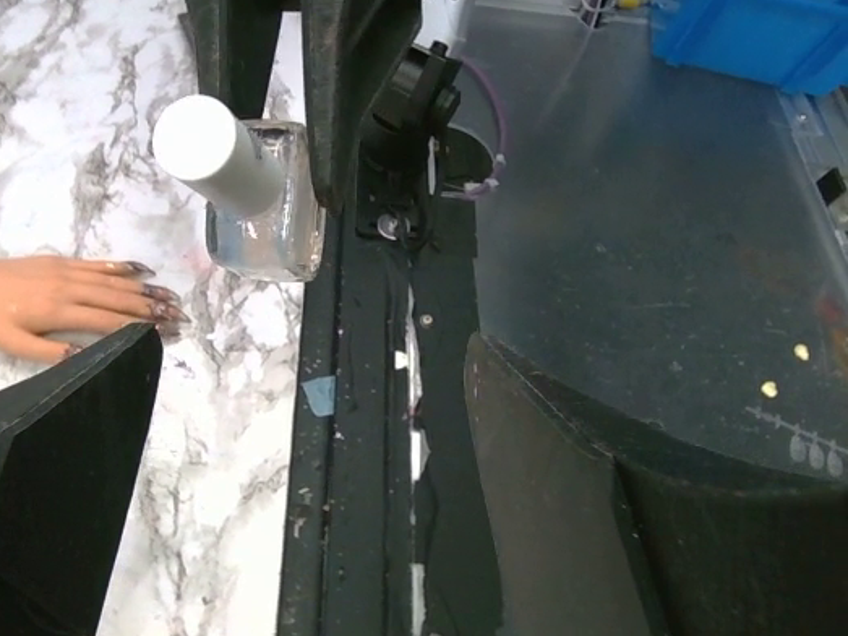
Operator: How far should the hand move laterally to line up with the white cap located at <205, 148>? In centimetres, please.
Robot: 1.6 centimetres to the left
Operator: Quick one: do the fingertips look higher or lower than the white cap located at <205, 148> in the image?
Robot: lower
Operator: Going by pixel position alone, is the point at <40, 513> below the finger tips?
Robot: yes
